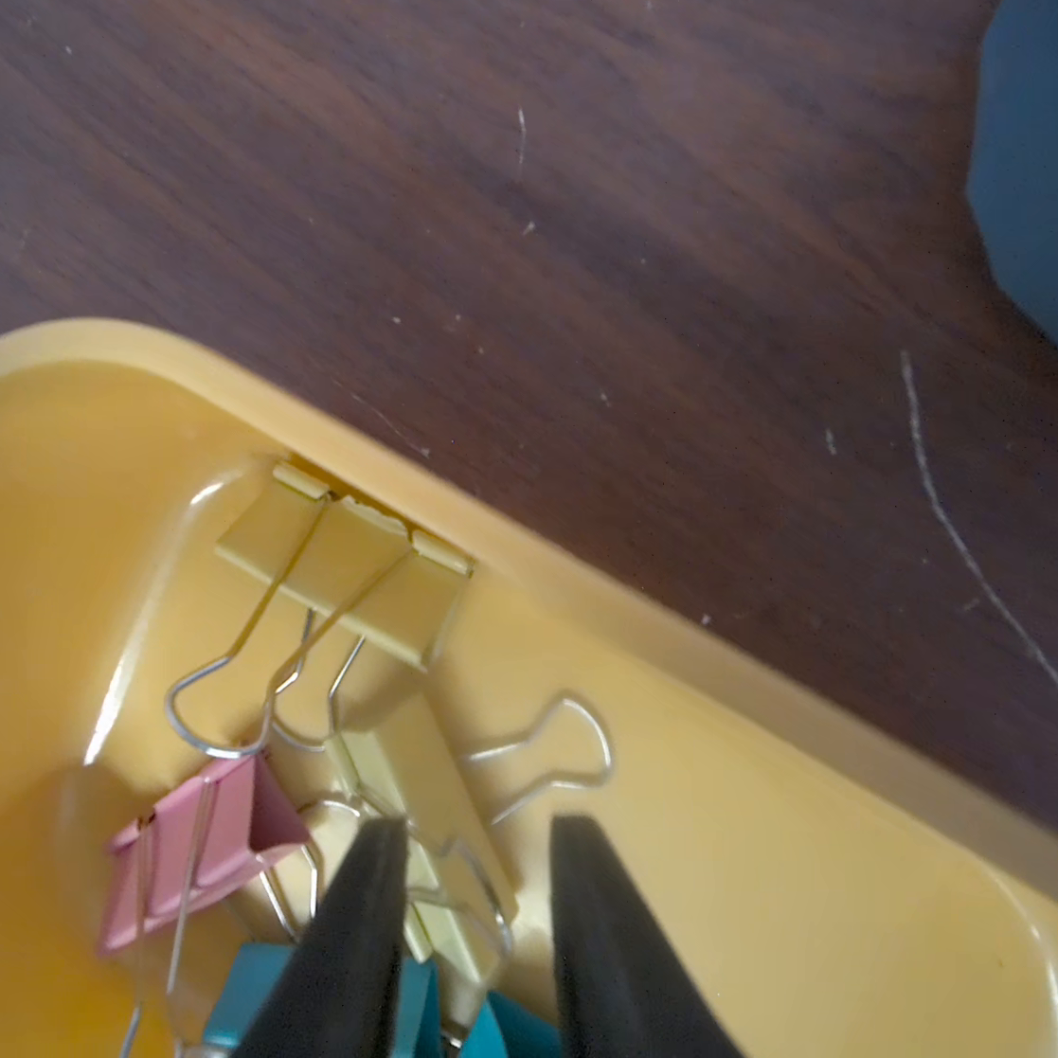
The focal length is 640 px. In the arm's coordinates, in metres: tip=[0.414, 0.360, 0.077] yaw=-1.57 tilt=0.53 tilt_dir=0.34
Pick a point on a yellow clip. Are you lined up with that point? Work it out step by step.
Yellow clip: at (421, 779)
Going straight down, the gripper lands at: (497, 741)
Error right in the picture: about -0.015 m
Error up in the picture: about -0.007 m
Picture right, in the arm's axes = (cos(yaw), sin(yaw)) = (cos(-1.57), sin(-1.57)) = (0.001, -1.000)
Picture up, in the arm's axes = (-sin(yaw), cos(yaw)) = (1.000, 0.001)
Move = error right * picture right + error up * picture up = -0.015 * (0.001, -1.000) + (-0.007) * (1.000, 0.001) = (-0.007, 0.015) m
Target = tip + move = (0.414, 0.360) + (-0.007, 0.015) = (0.407, 0.375) m
Distance to move = sqrt((-0.007)^2 + 0.015^2) = 0.017 m
Lined up (within 0.02 m)? 0.017 < 0.02, so yes
